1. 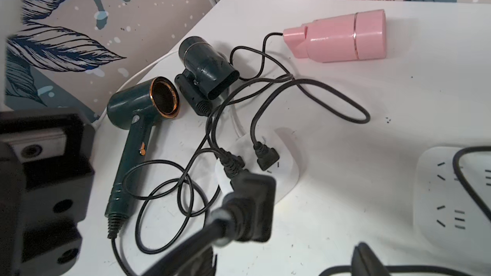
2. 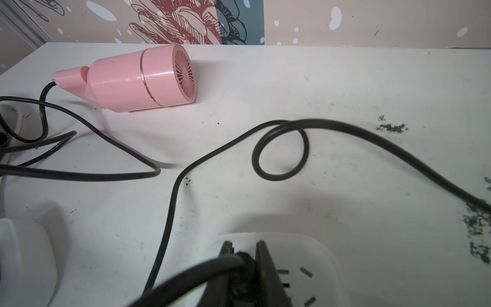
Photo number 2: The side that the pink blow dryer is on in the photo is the left.
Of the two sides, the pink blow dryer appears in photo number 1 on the right.
